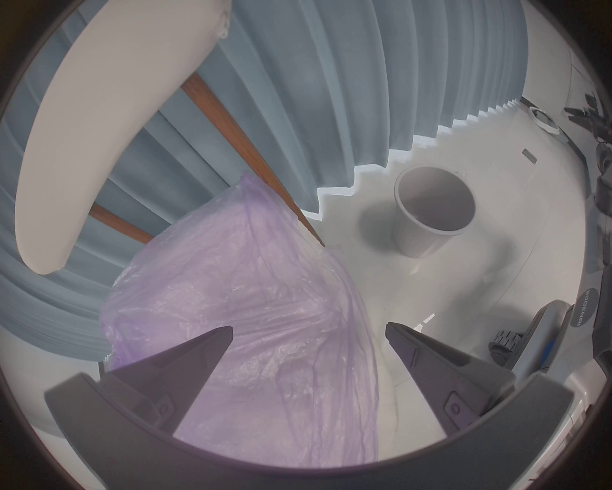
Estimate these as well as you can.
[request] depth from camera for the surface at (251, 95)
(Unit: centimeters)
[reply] It's roughly 28.7cm from the lens.
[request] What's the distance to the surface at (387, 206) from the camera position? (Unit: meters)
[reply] Around 0.624m.
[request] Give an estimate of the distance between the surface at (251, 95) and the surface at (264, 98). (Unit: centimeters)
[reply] It's about 3.1cm.
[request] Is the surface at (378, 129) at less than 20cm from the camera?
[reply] No
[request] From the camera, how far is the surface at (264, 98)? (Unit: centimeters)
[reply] Roughly 30.3cm from the viewpoint.
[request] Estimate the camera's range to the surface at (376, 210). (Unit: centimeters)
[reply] Approximately 63.6cm.
